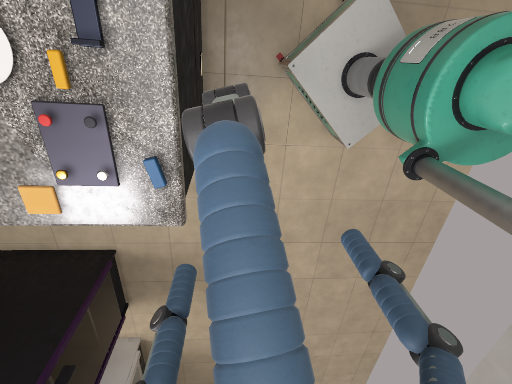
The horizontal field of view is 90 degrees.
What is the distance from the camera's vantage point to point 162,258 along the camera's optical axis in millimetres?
2029

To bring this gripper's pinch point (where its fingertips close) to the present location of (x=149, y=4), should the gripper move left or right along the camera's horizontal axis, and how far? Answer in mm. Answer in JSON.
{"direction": "left", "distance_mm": 227}

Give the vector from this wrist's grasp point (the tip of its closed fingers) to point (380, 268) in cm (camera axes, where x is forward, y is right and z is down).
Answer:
(-2.2, 7.3, 3.1)

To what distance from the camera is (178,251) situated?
2010mm

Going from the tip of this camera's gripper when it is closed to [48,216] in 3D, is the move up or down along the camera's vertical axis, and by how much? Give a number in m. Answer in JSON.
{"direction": "down", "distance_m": 0.057}

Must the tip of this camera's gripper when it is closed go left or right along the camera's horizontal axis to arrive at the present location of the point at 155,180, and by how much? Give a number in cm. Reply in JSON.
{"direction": "left", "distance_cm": 27.7}

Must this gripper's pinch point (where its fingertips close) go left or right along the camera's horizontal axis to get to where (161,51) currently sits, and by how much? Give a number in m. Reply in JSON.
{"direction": "left", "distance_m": 0.217}

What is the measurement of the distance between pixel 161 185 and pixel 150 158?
0.261 ft

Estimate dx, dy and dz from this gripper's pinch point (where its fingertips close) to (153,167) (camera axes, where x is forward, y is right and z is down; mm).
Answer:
(514, -276, -80)

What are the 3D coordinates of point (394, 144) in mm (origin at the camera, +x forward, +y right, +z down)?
(1747, 938, -322)

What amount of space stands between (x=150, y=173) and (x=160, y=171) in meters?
0.03

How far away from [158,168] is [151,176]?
0.03 metres

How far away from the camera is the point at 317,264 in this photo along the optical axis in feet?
7.24

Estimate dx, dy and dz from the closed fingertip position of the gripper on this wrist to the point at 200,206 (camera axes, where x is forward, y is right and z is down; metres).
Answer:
(-0.125, -0.012, -0.012)

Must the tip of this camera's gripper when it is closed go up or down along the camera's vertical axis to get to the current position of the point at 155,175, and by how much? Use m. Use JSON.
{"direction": "up", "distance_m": 0.060}

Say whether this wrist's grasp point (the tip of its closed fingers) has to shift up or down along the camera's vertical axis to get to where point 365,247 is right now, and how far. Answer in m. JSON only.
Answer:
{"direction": "down", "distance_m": 0.021}

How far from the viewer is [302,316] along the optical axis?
8.244 feet

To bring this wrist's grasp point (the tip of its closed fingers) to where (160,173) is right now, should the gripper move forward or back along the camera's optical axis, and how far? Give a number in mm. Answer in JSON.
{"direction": "forward", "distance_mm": 525}

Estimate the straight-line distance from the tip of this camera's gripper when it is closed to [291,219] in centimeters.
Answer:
181.7

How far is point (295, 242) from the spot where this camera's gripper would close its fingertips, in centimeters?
196.1
